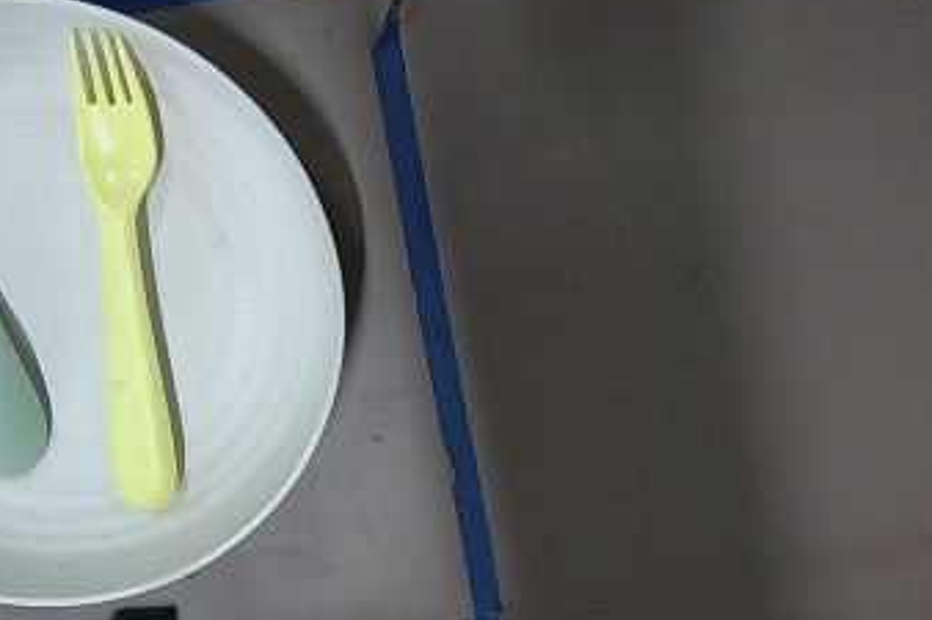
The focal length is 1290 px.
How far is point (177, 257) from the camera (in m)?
0.430
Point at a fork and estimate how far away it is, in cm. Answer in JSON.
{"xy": [117, 128], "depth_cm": 40.7}
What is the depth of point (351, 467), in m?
0.456
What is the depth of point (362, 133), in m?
0.426
